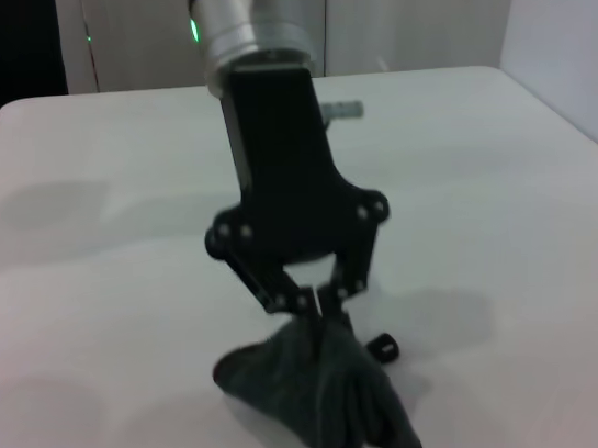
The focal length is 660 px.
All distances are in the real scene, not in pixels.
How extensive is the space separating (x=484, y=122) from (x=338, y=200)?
438mm

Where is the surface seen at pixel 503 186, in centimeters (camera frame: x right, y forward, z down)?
(18.5, 59.8, -3.4)

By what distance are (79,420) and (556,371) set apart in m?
0.288

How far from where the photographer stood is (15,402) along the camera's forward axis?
1.283 ft

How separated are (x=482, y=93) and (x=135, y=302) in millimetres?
484

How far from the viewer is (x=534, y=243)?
1.735ft

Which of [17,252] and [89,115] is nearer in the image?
[17,252]

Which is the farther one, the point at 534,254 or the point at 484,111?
the point at 484,111

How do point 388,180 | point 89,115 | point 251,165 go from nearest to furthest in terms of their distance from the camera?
1. point 251,165
2. point 388,180
3. point 89,115

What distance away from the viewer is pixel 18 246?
1.681 ft

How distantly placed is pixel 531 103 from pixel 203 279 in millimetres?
451

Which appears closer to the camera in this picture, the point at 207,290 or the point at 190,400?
the point at 190,400

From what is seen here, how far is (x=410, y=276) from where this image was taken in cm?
49.1

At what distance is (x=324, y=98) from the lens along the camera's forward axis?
74.5 centimetres

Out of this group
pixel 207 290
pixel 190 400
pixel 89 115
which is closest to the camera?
pixel 190 400

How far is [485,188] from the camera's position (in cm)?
59.6

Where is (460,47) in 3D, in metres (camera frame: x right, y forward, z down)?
(0.267, 1.098, -0.292)

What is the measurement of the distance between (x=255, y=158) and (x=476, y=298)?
0.232 meters

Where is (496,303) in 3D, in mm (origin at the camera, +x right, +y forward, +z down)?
(140, 468, 56)

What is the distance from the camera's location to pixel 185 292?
1.549ft

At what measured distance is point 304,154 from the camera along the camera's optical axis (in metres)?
0.320

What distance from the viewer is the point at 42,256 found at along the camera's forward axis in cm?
50.3

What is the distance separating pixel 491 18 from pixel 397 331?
698mm
